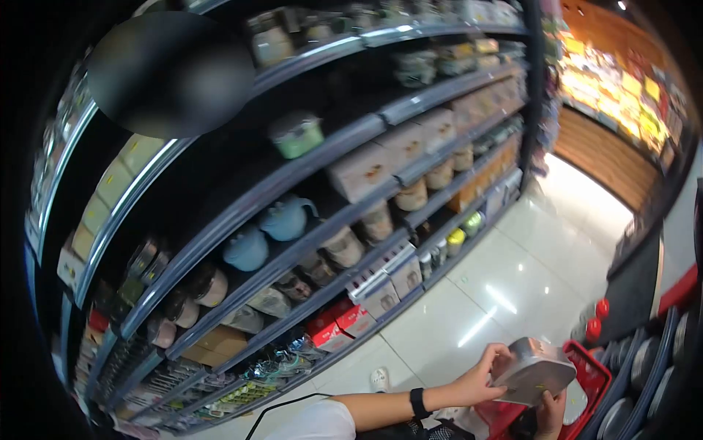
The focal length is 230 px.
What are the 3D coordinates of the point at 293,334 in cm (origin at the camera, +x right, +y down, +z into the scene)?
(-39.7, 54.9, 103.4)

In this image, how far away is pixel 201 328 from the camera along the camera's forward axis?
23.49 inches

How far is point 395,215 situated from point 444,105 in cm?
50.5

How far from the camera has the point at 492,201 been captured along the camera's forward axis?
1.480 metres

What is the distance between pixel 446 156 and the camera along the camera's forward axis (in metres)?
0.901

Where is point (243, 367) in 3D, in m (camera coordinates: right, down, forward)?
(-0.726, 0.790, 0.960)

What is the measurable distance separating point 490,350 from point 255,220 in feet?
2.325

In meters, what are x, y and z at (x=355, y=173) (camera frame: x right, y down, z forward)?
(-0.046, -0.176, 0.701)

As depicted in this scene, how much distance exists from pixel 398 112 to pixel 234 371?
151.3 centimetres

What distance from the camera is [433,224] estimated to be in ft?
4.081

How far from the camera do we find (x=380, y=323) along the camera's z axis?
136.7cm

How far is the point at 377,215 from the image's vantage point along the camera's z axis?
0.883 meters

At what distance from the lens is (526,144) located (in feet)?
4.718

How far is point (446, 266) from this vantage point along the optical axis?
1.546 metres

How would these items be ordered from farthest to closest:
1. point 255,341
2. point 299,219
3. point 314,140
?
point 255,341
point 299,219
point 314,140

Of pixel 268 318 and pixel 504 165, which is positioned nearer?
pixel 268 318

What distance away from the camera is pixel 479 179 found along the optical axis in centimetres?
123.3

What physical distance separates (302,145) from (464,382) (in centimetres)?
61.8

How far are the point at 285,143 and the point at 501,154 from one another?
1393 millimetres

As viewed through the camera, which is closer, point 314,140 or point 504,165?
point 314,140

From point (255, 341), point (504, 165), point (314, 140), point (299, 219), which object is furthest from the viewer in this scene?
point (504, 165)

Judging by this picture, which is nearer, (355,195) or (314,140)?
(314,140)

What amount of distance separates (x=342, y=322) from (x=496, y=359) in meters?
0.982
